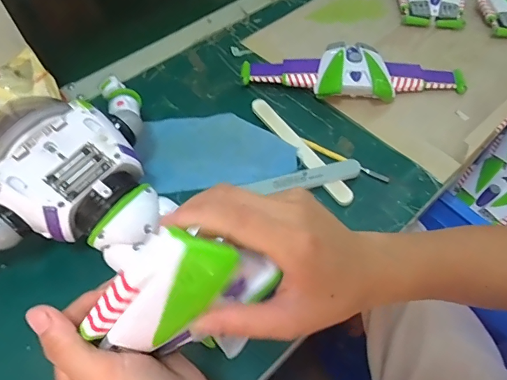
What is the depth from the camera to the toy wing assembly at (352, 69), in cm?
56.3
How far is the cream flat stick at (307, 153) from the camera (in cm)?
49.8
